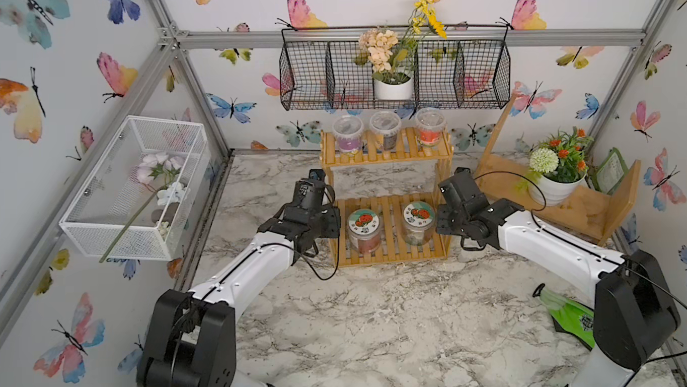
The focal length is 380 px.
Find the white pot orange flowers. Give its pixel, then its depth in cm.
(557, 170), 91.4 cm
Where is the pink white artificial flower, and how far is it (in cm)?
(155, 170), 75.2 cm
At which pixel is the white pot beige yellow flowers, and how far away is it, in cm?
(390, 53), 83.8 cm
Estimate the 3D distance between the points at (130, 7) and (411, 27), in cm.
62.2
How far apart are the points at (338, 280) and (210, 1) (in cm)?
74.3
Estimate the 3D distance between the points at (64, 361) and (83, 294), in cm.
11.5
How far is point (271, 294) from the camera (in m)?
0.925
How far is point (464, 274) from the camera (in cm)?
96.5
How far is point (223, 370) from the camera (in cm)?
45.7
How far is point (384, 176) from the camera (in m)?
1.179
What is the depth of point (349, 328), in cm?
87.8
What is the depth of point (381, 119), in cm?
82.8
